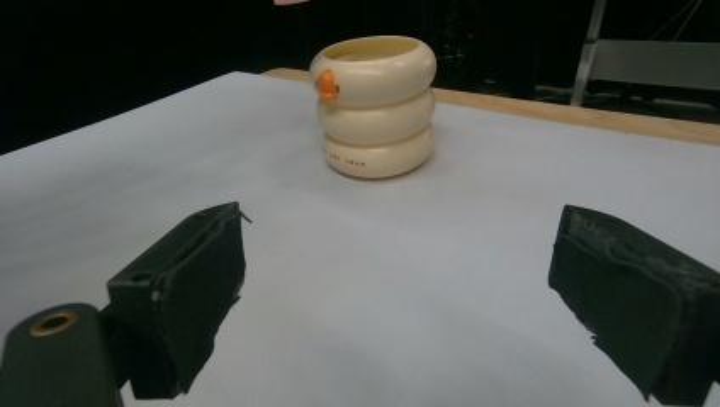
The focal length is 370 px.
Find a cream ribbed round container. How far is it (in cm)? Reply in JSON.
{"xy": [371, 72], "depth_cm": 26.3}
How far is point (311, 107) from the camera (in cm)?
47.4
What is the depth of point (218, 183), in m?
0.341
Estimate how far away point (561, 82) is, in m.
1.727
